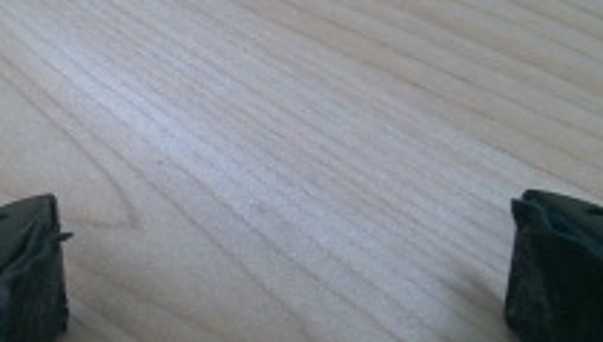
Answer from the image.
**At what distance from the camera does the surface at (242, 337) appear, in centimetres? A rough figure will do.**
Relative to the camera, the surface at (242, 337) sits at a depth of 10 centimetres.

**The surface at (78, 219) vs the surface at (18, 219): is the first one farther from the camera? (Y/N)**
Y

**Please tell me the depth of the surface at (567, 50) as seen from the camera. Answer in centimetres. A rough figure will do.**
In camera coordinates, the surface at (567, 50) has a depth of 14 centimetres.

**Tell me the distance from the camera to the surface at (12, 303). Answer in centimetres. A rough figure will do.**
Relative to the camera, the surface at (12, 303) sits at a depth of 6 centimetres.

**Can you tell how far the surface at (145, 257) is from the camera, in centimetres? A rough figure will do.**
The surface at (145, 257) is at a depth of 11 centimetres.

